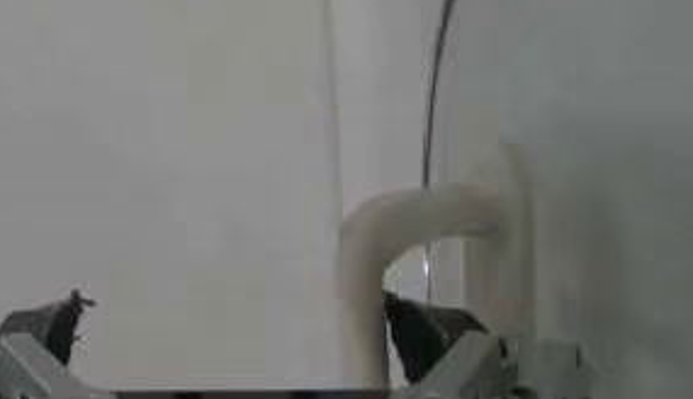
Along the viewing direction, how far away is pixel (271, 229)? Measure in cm. A rough figure will do. -> approximately 57 centimetres
Can you estimate how far pixel (232, 54) is from pixel (193, 244)? Measure in cm. A rough figure will do. -> approximately 14 centimetres
Work out which of pixel (132, 234) and pixel (543, 47) is closer to the camera. -> pixel (543, 47)
In this picture, how far from the camera is pixel (232, 54)? Measure in cm. A rough figure will do. -> approximately 54 centimetres
Compute the depth of pixel (193, 244) in camera coordinates. Measure in cm. A rough figure will do. -> approximately 56 centimetres
What's the distance from my viewpoint to pixel (54, 234)? Measure in cm. A rough figure will do. -> approximately 53 centimetres
distance camera pixel (382, 69)
Measure in cm. A rough figure will do. -> approximately 43 centimetres
